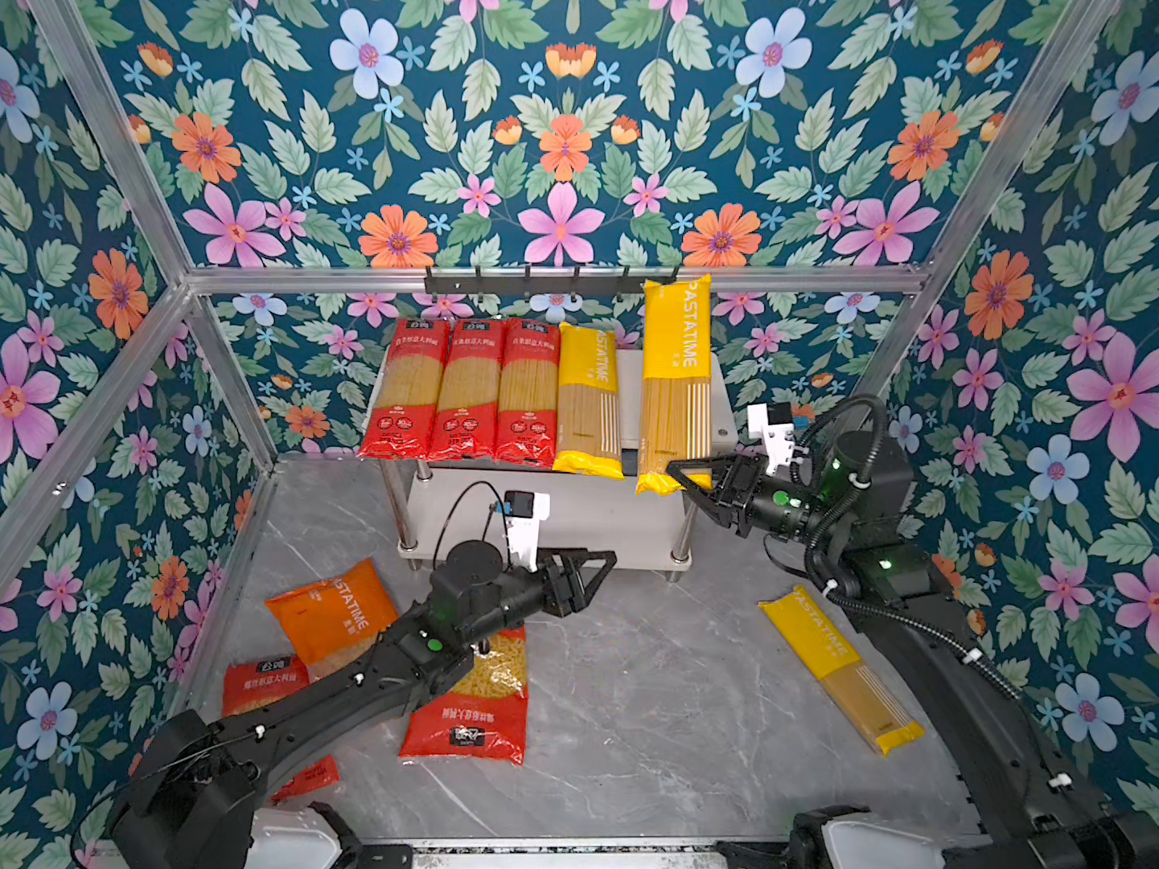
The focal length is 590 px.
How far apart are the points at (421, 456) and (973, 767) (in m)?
0.607
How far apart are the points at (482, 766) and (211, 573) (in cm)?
61.9
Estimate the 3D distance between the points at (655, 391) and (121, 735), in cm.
88.6
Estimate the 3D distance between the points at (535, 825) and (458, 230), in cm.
87.2
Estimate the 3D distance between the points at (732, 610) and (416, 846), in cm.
61.5
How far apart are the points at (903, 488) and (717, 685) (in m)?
0.514
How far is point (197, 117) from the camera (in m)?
0.787
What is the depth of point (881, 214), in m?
0.883
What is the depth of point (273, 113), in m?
0.777
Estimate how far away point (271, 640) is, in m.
0.971
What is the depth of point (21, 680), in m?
0.684
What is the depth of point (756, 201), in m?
0.874
